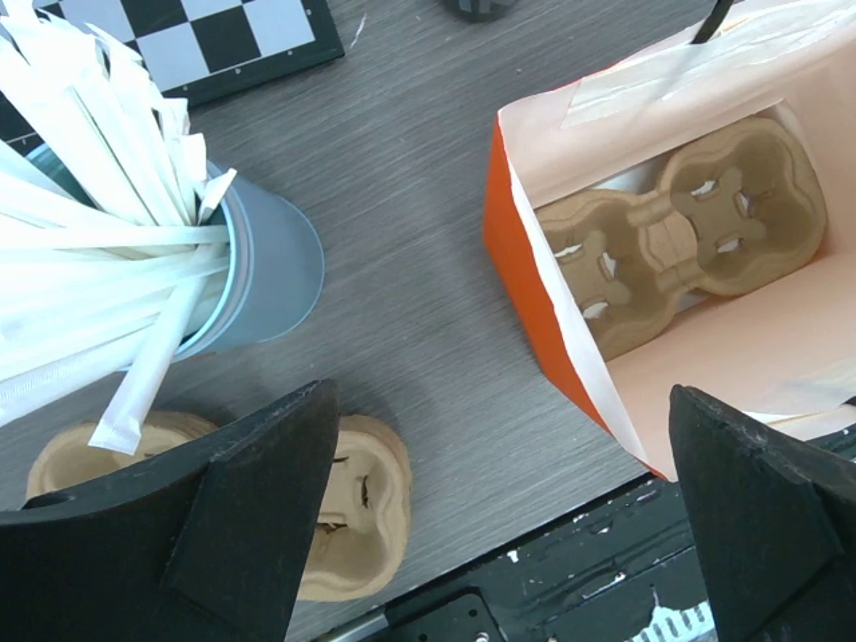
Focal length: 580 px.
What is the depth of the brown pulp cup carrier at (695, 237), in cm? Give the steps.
True size ≈ 9.3 cm
Edge pixels: (664, 168), (720, 294)
Size in the image = √((720 − 664)² + (294 − 168)²) = 138 px
Distance from the camera = focal length × true size ÷ size in the image = 580 × 9.3 ÷ 138 = 39.1 cm
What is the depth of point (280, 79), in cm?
39.7
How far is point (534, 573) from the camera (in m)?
0.43
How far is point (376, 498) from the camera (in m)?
0.36
